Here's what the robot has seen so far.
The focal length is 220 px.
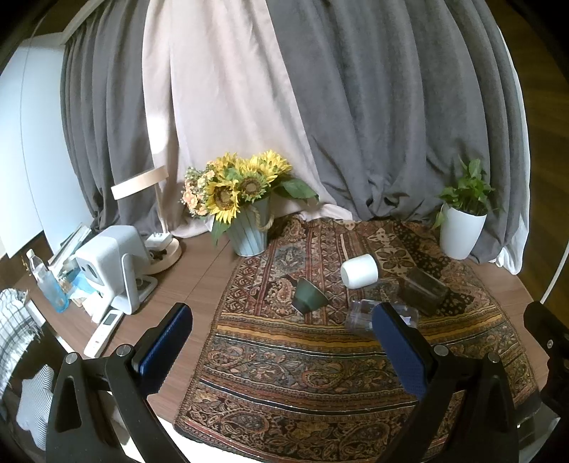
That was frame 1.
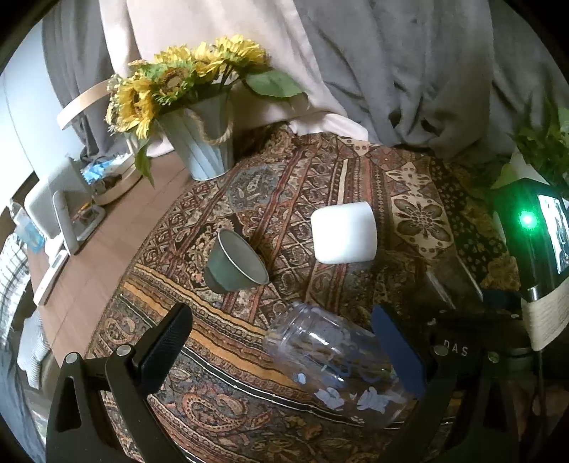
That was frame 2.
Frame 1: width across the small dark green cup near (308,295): 6.1 centimetres
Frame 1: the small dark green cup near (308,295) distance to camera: 38.7 centimetres
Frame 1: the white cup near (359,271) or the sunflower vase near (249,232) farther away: the sunflower vase
